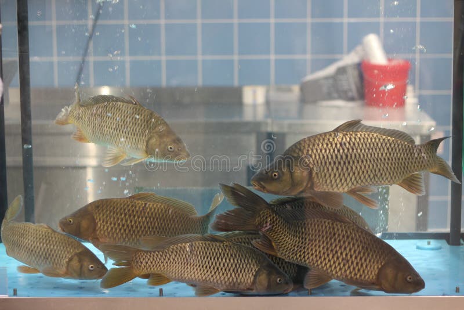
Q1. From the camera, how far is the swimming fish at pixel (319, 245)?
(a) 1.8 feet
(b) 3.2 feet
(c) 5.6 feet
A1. c

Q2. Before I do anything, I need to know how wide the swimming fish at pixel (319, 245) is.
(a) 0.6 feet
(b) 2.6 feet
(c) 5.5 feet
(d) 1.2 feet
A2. a

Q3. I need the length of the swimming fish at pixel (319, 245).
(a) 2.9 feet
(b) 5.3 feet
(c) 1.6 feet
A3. c

